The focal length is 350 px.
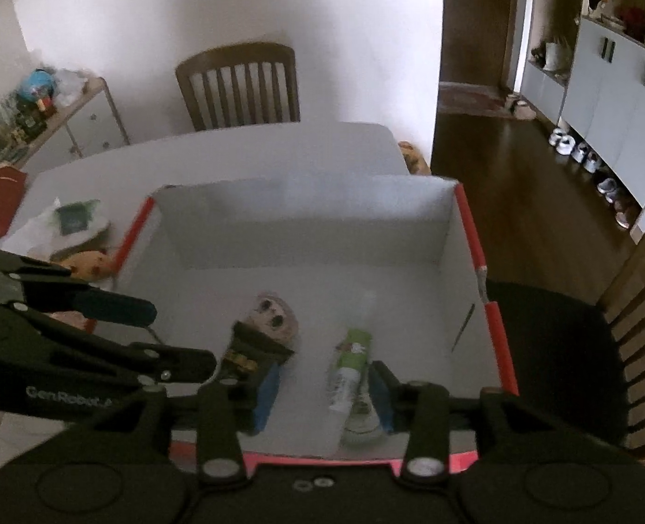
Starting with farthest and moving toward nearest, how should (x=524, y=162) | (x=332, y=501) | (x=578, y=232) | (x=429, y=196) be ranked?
(x=524, y=162)
(x=578, y=232)
(x=429, y=196)
(x=332, y=501)

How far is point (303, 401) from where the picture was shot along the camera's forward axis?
0.264 m

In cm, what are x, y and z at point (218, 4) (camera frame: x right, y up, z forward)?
(-35.0, 88.7, 90.5)

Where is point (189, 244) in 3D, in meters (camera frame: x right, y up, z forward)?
(-0.136, 0.019, 0.338)

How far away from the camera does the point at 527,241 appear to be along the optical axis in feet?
4.535

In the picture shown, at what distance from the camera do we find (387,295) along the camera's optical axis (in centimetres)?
32.5

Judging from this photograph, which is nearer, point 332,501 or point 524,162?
point 332,501

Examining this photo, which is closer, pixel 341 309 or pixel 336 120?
pixel 341 309

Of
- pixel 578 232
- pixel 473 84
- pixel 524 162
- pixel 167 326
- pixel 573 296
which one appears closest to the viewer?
pixel 167 326

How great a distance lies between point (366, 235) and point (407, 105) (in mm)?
1108

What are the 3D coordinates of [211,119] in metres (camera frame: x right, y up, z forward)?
(-0.428, 0.562, 1.226)

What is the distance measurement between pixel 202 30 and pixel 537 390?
1.413m

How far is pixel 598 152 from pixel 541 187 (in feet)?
1.728

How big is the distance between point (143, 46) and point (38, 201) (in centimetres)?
80.7

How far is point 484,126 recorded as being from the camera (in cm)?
209.0

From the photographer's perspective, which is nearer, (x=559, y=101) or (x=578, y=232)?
(x=578, y=232)

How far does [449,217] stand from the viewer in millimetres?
291

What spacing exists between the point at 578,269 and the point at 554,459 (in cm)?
163.6

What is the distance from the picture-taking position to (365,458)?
226mm

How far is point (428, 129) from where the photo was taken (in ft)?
4.238

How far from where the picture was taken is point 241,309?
0.328 meters

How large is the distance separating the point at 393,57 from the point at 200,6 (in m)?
0.703

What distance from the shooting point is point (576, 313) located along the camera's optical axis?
23.89 inches
